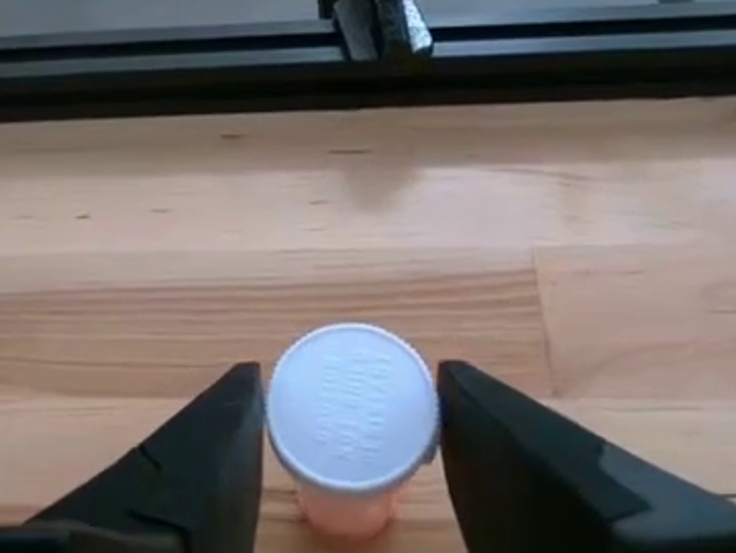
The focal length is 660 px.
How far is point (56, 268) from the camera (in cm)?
19.2
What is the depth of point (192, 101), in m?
0.215
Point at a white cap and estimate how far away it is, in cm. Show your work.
Location: (351, 392)
Endpoints: (352, 325), (352, 492)
Apparent size = 492 - 325 = 167 px
Actual size ≈ 2.5 cm
Depth = focal length × actual size / apparent size = 660 × 2.5 / 167 = 9.9 cm
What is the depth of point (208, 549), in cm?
6.5
